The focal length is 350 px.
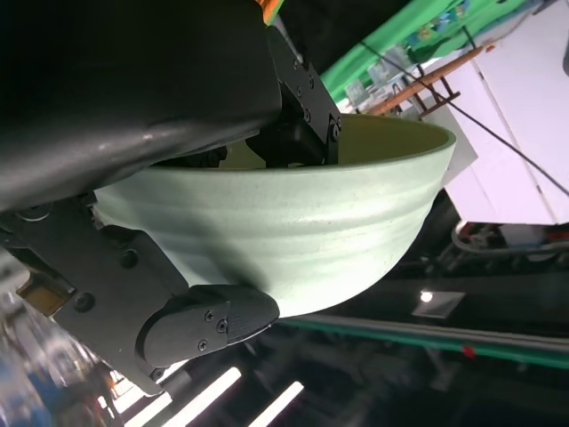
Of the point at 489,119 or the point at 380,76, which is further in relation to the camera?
the point at 489,119

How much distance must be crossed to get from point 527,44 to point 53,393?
409.8 centimetres

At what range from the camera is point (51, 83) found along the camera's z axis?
46 millimetres

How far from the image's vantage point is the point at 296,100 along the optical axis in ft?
0.319

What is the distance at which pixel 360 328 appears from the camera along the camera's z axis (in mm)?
3241

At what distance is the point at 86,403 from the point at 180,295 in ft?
12.579

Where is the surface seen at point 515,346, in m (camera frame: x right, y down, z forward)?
(1.413, 0.832, 2.171)

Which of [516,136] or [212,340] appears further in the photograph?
[516,136]

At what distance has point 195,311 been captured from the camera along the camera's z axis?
0.082 meters

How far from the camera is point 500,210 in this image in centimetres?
208.8

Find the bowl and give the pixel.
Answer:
[294,230]

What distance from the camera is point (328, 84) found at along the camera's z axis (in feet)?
2.860

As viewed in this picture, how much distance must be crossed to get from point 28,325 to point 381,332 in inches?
121.10

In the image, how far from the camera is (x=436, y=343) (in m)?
2.628

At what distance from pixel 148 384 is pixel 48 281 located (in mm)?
31

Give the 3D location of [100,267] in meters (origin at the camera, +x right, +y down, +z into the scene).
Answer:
(-0.037, 0.010, 0.068)

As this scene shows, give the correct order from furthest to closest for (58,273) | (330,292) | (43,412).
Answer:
(43,412) > (330,292) > (58,273)

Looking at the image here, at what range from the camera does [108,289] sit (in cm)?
6.8
